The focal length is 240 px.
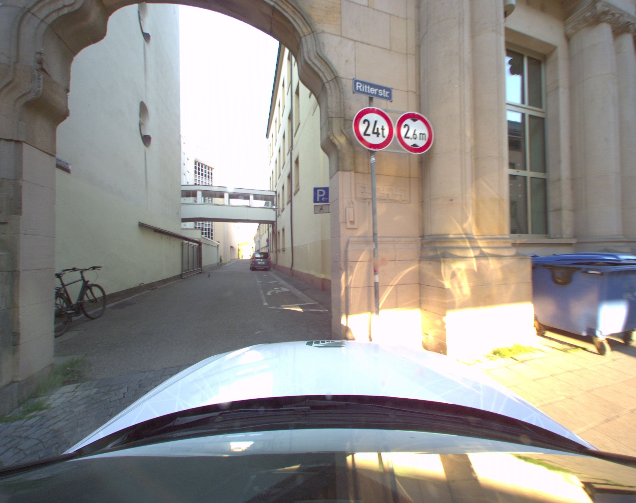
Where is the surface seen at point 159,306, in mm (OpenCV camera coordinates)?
(-3993, 1355, 5819)

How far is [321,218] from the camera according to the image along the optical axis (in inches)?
331

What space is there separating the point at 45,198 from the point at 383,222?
404cm

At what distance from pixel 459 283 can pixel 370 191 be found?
68.3 inches

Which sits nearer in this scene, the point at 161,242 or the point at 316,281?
the point at 316,281

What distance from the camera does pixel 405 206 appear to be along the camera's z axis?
3.71 m

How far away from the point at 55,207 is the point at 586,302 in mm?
6846

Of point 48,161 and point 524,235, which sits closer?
point 48,161

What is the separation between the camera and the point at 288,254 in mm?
15869

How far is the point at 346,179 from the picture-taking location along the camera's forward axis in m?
3.46

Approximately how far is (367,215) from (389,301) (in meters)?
1.29

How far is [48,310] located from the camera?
2.58 metres

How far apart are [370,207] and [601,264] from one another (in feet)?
10.4

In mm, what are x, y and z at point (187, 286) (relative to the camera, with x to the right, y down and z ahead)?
(-5404, 1439, 9528)

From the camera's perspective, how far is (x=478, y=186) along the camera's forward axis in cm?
366

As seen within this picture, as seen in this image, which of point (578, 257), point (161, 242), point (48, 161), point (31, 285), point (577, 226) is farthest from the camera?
point (161, 242)

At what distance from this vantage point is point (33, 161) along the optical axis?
2434mm

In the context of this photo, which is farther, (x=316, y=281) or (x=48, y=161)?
(x=316, y=281)

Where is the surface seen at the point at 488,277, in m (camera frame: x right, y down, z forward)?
(2.39, 0.39, 3.41)

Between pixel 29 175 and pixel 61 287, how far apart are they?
1219 millimetres

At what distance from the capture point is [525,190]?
554cm

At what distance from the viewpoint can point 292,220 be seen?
46.3 feet

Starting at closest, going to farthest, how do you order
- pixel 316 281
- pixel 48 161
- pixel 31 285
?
pixel 31 285
pixel 48 161
pixel 316 281
